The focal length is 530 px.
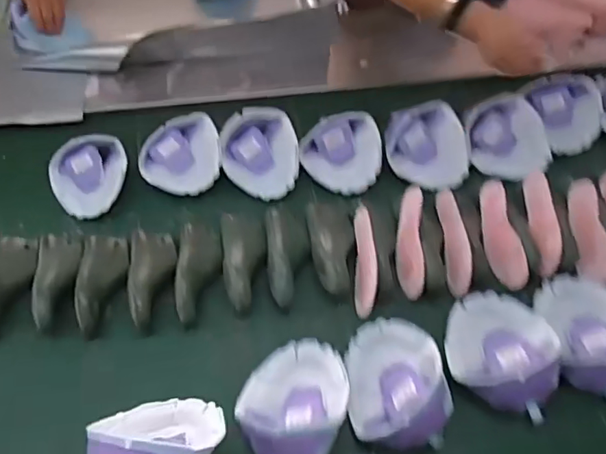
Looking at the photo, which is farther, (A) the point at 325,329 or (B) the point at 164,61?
(B) the point at 164,61

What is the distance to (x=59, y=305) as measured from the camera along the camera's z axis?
0.747 metres

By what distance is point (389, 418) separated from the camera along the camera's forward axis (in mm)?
702

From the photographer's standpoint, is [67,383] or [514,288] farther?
[514,288]

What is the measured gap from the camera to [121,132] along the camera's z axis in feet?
3.181

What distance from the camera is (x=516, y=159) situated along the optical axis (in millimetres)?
964

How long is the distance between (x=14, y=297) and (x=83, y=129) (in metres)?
0.367

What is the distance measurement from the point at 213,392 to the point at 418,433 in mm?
261

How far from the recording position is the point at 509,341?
764mm

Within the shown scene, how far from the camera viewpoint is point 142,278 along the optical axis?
0.774 metres

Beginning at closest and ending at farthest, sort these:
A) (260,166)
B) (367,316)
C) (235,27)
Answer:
(367,316) < (260,166) < (235,27)

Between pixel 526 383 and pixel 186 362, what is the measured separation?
1.458ft

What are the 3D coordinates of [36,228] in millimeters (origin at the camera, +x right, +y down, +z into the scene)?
(-456, 3, 883)

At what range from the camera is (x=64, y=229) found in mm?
867

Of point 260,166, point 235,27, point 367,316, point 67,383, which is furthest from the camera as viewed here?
point 235,27

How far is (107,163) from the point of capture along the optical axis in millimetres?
889

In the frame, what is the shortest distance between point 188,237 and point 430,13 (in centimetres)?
59.3

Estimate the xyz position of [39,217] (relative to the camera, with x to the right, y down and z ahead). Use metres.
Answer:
(-0.455, -0.016, 0.889)

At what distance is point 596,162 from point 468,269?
0.368 meters

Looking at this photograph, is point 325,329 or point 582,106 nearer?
point 325,329

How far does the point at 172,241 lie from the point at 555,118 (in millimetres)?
730

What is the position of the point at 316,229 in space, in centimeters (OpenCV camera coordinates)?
(2.0, 0.3, 84.6)

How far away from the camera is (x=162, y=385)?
28.13 inches
